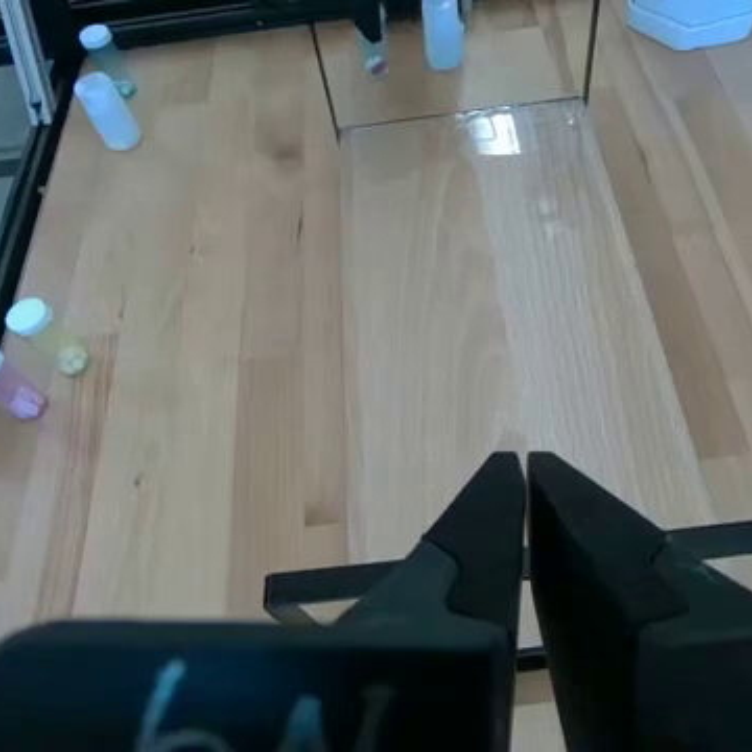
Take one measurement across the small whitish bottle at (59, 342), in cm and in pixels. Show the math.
True size ≈ 6.6 cm
Opposite edges: (13, 305), (87, 364)
Apparent size = √((87 - 13)² + (364 - 305)²) = 95 px
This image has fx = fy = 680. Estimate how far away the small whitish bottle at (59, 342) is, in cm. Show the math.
Distance = focal length × true size / apparent size = 680 × 6.6 / 95 = 47.2 cm
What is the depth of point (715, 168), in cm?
55.5
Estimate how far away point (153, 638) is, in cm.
3.4
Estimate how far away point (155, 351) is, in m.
0.498
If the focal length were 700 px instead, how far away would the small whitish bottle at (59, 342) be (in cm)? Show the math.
Distance = focal length × true size / apparent size = 700 × 6.6 / 95 = 48.6 cm
